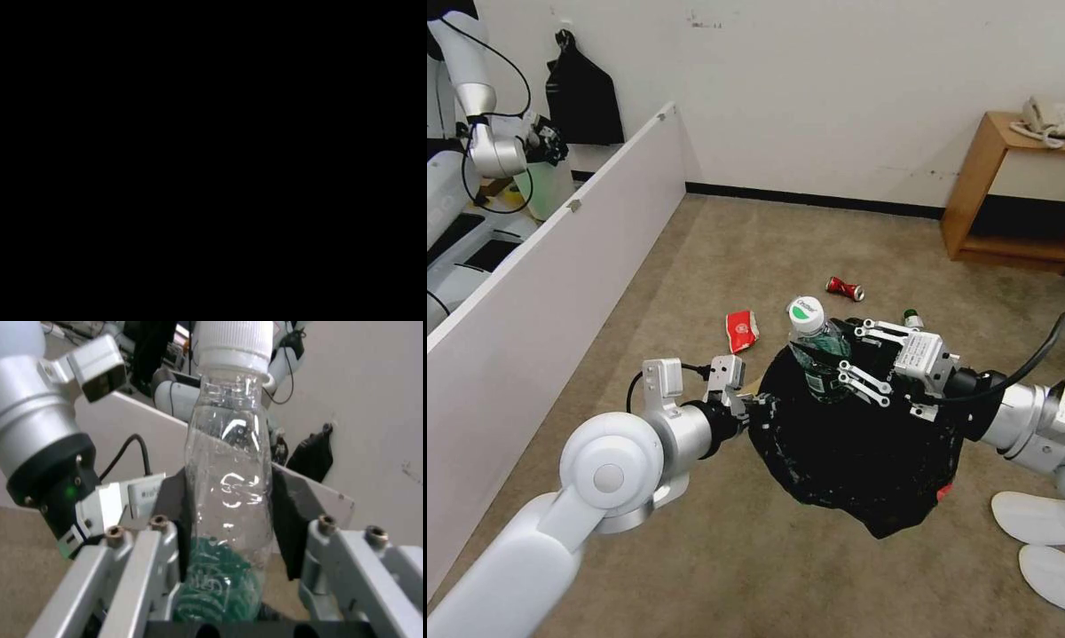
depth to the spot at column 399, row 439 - 1.26 metres
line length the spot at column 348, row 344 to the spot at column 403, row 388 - 0.51 metres
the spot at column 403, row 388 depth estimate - 1.28 metres
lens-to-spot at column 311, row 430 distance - 1.77 metres
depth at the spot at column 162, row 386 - 1.11 metres
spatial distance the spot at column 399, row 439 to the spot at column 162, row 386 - 1.36 metres
